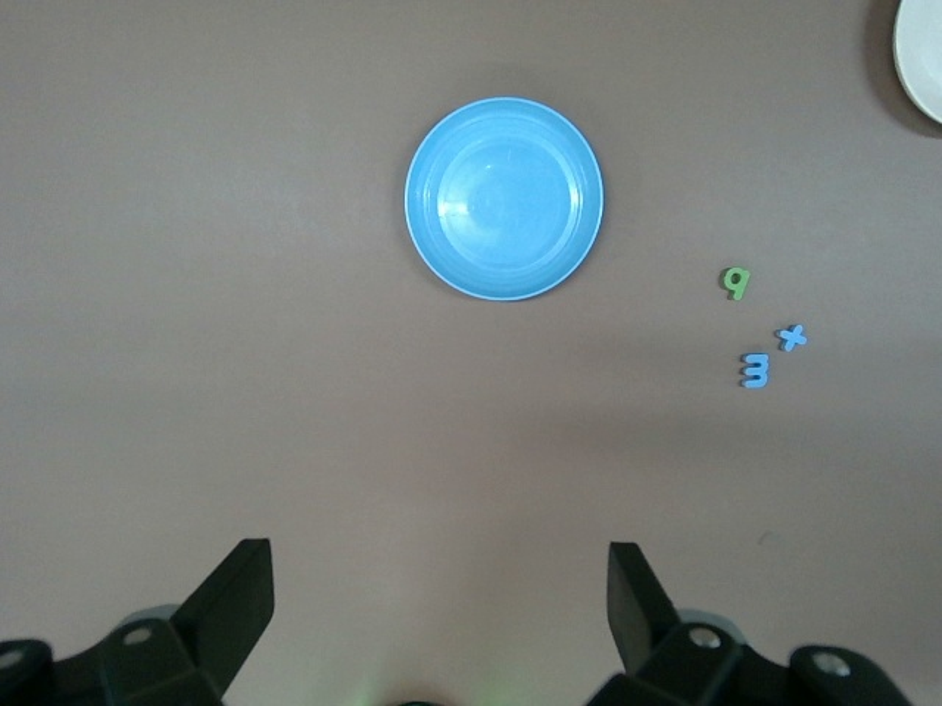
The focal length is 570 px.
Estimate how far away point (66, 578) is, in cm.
67.0
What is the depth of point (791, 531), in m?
0.645
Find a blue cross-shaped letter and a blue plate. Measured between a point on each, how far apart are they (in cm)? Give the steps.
Blue cross-shaped letter: at (789, 334), depth: about 60.9 cm
Blue plate: at (505, 177), depth: about 58.4 cm
Gap across the image: about 34.6 cm
Depth gap = 60.9 - 58.4 = 2.5 cm
Total distance = sqrt(gap across the image^2 + depth gap^2) = sqrt(34.6^2 + 2.5^2) = 34.7 cm
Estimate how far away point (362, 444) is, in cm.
63.7
